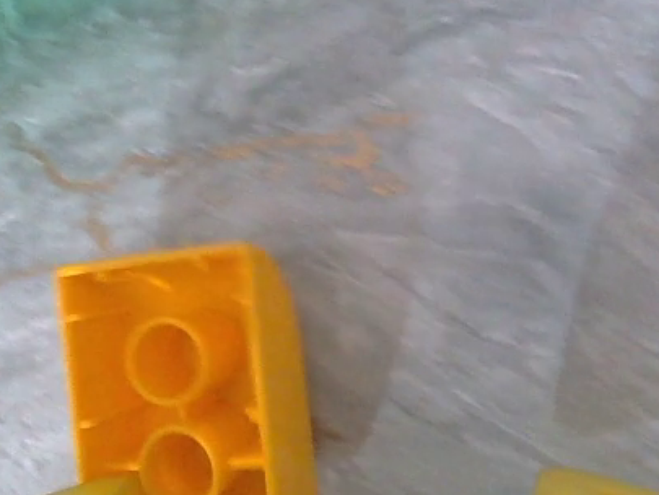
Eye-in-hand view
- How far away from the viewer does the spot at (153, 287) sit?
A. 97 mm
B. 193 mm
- A. 97 mm
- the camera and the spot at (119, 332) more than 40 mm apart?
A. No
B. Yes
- B. Yes
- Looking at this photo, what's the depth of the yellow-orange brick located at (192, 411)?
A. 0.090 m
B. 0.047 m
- A. 0.090 m
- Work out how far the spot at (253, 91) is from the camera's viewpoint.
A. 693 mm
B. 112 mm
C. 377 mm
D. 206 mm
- B. 112 mm
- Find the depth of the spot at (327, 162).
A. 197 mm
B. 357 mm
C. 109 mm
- C. 109 mm
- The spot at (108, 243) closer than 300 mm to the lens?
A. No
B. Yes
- B. Yes
